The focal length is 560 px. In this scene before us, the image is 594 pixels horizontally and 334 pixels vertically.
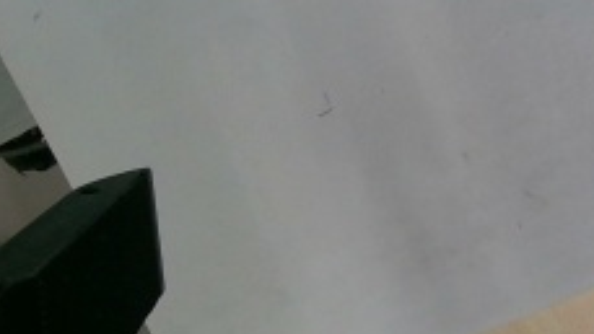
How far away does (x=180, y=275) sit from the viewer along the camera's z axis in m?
0.222

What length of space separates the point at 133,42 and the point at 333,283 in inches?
4.54

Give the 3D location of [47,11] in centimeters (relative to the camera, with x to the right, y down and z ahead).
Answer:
(-8.9, -5.6, 21.0)

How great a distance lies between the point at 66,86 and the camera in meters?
0.214

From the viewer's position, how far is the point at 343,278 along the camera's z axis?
21.5 cm

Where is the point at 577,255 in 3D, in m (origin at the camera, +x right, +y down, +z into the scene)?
(0.105, 0.033, 0.202)

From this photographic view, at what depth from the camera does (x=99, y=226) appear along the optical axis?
3.27 inches

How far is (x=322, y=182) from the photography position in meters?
0.209

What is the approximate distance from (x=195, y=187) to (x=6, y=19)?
0.297 feet

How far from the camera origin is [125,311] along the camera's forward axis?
9.1 centimetres

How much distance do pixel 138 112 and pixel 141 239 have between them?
124 millimetres

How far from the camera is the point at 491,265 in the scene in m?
0.207

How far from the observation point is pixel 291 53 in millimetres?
201

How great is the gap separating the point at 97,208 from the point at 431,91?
0.140m

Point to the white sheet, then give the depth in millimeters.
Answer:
(426,47), 195 millimeters
